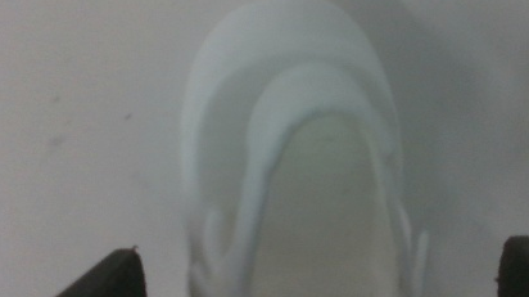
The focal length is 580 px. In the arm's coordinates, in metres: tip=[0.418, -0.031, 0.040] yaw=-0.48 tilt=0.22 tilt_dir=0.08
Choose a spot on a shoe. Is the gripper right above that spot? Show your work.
Shoe: pixel (303, 163)
Spot straight below the gripper: (308, 239)
Offset right in the picture: about 0.000 m
Offset up in the picture: about 0.018 m
Picture right, in the arm's axes = (cos(yaw), sin(yaw)) = (cos(-0.48), sin(-0.48)) = (0.887, -0.462)
Picture up, in the arm's axes = (-sin(yaw), cos(yaw)) = (0.462, 0.887)
Move = offset right * picture right + offset up * picture up = 0.000 * (0.887, -0.462) + 0.018 * (0.462, 0.887) = (0.008, 0.016) m
New position = tip + move = (0.418, -0.031) + (0.008, 0.016) = (0.426, -0.015) m
Length of the move = sqrt(0.008^2 + 0.016^2) = 0.018 m
Lined up (within 0.02 m)? 0.018 < 0.02, so yes
